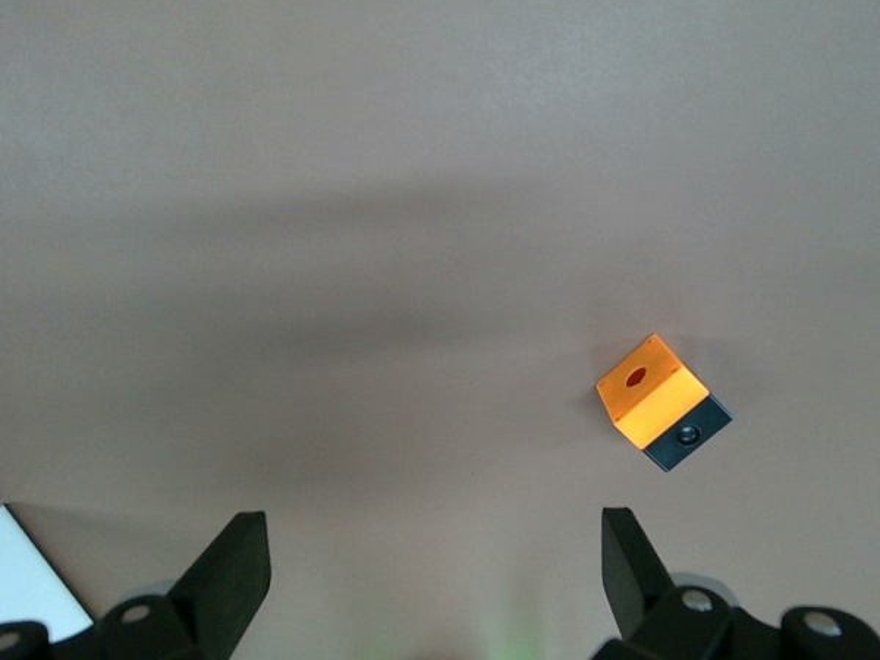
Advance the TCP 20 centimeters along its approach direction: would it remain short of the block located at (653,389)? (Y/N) Y.
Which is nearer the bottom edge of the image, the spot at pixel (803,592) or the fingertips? The spot at pixel (803,592).
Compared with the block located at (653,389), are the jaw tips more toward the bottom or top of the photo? Bottom.
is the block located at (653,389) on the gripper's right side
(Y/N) Y.
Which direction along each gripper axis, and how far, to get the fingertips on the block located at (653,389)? Right 15.3 centimeters, then down 3.4 centimeters, then forward 27.3 centimeters.
